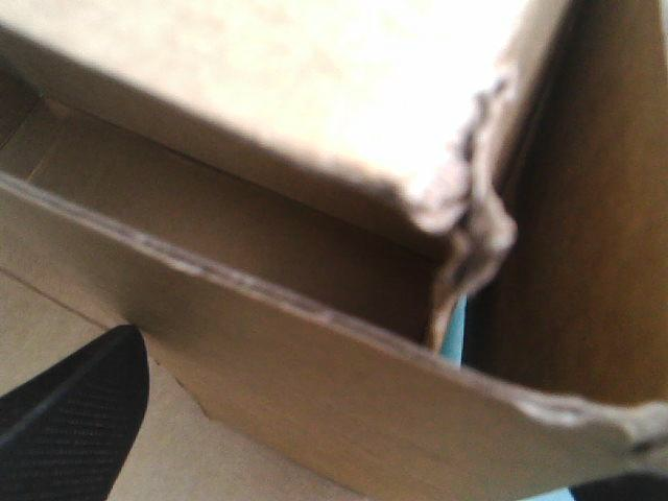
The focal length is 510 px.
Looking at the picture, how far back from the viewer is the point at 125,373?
0.110 m

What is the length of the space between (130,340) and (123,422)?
1.7 centimetres

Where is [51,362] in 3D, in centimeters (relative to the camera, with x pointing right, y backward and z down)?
(-13.7, -25.4, 6.7)

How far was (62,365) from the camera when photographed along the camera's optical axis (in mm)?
97

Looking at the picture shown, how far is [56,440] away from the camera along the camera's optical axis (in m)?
0.086

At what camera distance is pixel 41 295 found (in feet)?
0.887

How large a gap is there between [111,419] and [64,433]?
0.055 ft

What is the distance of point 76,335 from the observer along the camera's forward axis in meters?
0.260

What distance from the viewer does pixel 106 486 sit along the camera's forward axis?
10.4 cm

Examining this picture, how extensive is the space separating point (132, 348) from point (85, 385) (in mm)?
18

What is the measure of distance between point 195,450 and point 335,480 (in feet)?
0.211

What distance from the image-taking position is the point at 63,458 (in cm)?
8.8

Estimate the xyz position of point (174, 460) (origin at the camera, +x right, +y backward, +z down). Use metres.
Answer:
(-0.070, -0.229, 0.104)

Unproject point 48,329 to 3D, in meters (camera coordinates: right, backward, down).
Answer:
(-0.143, -0.262, 0.052)

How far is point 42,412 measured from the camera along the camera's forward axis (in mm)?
82

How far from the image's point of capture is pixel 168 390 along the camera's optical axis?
0.244m
